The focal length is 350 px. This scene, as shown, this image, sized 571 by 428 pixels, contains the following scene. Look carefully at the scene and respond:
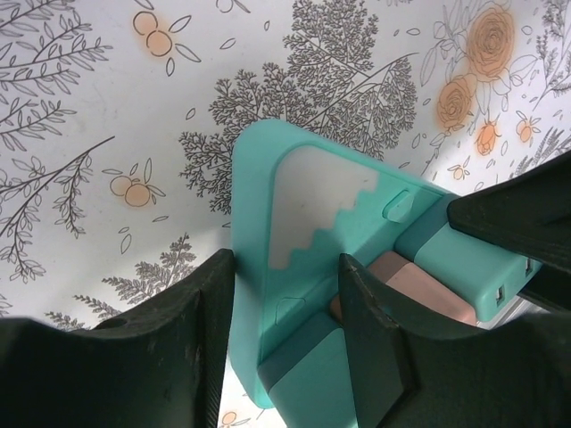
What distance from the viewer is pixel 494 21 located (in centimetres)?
20.0

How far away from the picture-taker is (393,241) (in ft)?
0.53

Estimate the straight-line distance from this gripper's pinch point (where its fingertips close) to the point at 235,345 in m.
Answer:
0.05

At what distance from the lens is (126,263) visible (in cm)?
15.4

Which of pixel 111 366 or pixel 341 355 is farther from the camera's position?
pixel 341 355

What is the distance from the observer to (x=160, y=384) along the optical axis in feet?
0.21

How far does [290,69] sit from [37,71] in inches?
3.91

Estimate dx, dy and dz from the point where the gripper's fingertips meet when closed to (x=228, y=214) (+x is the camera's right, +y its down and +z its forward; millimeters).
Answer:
(-27, -19, 18)

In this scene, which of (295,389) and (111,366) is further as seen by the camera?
(295,389)

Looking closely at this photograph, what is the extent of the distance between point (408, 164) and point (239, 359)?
141 mm

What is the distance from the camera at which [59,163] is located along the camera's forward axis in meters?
0.13

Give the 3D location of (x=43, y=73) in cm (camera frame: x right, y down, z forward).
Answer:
(-8.6, -5.1, 12.4)

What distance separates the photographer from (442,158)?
21.3 cm

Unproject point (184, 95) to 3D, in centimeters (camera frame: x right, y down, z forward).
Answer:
(-4.1, -4.9, 14.5)

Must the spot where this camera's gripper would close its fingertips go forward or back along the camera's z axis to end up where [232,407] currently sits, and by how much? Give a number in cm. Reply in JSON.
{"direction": "forward", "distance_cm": 5.1}

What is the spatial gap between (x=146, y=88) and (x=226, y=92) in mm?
32

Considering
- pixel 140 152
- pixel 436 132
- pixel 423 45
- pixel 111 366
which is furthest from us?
pixel 436 132

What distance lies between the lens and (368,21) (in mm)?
169

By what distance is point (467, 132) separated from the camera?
0.21 meters

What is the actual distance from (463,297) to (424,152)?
0.10 m

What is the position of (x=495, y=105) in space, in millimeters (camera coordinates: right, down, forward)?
(135, -69, 219)

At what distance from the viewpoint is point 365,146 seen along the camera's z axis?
18.8 centimetres

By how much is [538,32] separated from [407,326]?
0.24m

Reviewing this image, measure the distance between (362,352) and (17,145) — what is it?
0.14 metres

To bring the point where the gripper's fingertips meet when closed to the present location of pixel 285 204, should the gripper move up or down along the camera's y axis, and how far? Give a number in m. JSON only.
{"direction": "up", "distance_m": 0.022}

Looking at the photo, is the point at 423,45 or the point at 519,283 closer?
the point at 519,283

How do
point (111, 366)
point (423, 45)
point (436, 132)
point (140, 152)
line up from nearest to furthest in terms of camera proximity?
point (111, 366) < point (140, 152) < point (423, 45) < point (436, 132)
